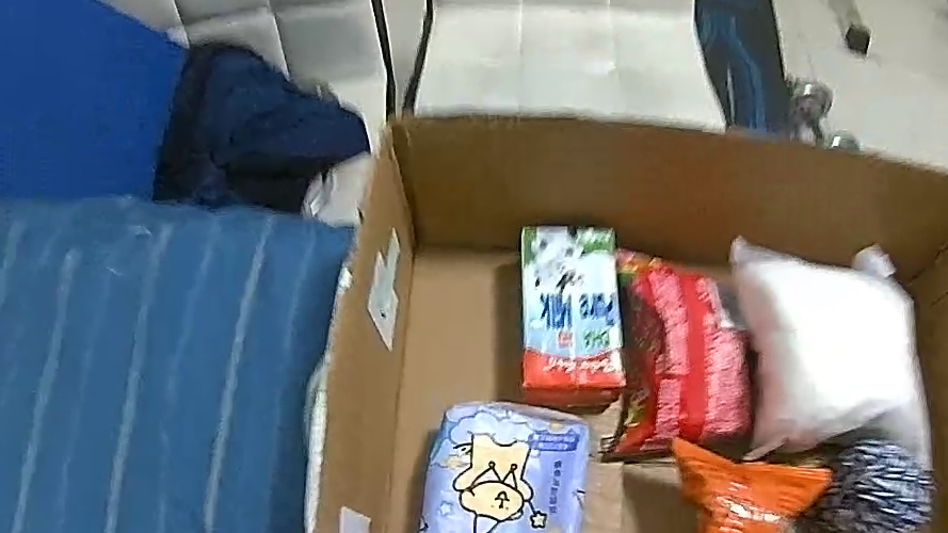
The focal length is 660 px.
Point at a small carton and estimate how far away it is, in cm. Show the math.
Position in the image: (571, 313)
Edges: (522, 316), (619, 315)
Size in the image = sqrt((619 - 522)^2 + (316 - 315)^2) = 97 px
Actual size: about 4.6 cm
Depth = focal length * actual size / size in the image = 660 * 4.6 / 97 = 31.3 cm
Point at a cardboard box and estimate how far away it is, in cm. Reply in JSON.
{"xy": [429, 313], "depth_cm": 33.9}
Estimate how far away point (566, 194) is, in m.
0.307
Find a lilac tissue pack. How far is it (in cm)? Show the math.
Position in the image: (505, 472)
Edges: (422, 501), (580, 521)
Size in the image = sqrt((580 - 422)^2 + (521 - 501)^2) = 159 px
Actual size: about 6.8 cm
Depth = focal length * actual size / size in the image = 660 * 6.8 / 159 = 28.2 cm
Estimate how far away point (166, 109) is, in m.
0.638
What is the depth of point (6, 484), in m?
0.286
